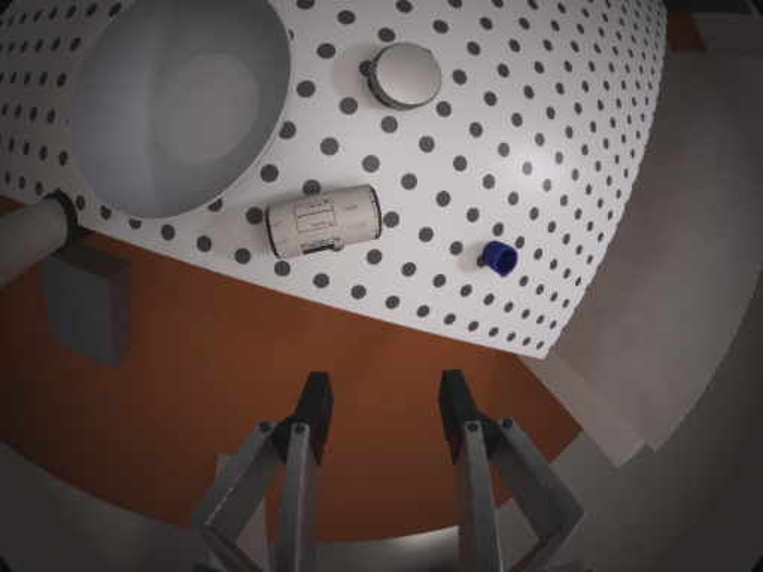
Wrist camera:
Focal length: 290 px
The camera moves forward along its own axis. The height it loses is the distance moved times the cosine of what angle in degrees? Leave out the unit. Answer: 29
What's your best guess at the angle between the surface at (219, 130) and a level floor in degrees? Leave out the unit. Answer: 0
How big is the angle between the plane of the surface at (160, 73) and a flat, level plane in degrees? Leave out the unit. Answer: 48
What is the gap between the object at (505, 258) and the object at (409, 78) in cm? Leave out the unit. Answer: 22.5
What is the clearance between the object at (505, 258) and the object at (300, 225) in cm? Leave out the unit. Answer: 17.8
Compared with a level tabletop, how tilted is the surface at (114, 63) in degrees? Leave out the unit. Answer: 79
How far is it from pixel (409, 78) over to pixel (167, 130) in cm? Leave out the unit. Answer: 29.2
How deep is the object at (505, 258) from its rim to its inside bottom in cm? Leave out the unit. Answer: 3.4
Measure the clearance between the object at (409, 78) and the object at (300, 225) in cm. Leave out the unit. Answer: 9.9
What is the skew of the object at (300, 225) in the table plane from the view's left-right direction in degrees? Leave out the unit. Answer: 7
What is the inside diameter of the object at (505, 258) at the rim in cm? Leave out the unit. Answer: 3.9
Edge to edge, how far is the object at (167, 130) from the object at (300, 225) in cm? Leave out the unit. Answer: 4.6
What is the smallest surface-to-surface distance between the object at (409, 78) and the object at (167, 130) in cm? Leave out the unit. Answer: 9.4
